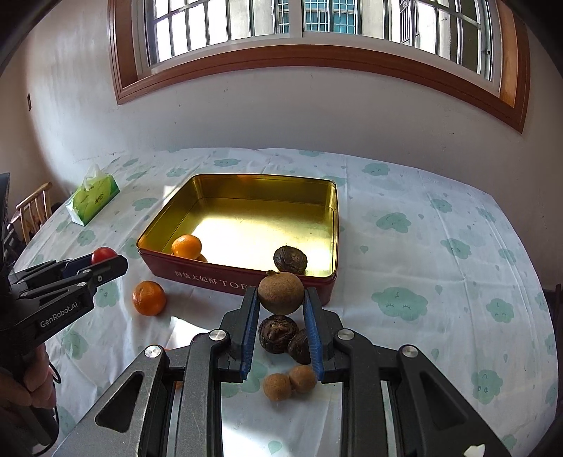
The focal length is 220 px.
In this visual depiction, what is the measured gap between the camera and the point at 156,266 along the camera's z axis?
0.764 feet

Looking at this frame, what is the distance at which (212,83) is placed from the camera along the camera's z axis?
1.739ft

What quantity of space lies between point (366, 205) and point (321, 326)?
0.995 feet

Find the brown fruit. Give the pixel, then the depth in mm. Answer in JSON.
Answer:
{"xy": [280, 294], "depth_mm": 109}

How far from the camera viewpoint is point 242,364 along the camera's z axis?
66 millimetres

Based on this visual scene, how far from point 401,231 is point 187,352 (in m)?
0.321

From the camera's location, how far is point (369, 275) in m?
0.243

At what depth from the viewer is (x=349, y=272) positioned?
24.8cm

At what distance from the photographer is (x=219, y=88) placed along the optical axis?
21.25 inches

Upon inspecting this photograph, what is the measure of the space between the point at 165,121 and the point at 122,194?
0.420 meters

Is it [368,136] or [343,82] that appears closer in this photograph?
[343,82]

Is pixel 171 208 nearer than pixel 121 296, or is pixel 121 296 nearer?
pixel 121 296

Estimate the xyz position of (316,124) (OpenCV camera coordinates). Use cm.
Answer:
(10.2, -32.8, 55.5)

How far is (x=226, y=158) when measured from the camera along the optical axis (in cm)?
49.5

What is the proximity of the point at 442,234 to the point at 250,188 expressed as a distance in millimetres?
330

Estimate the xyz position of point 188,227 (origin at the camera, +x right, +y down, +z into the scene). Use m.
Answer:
(-0.143, -0.018, 0.317)

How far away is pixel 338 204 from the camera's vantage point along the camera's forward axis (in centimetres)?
34.4

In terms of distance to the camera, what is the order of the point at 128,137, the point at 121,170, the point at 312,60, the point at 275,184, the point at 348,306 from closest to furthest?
1. the point at 348,306
2. the point at 275,184
3. the point at 312,60
4. the point at 121,170
5. the point at 128,137
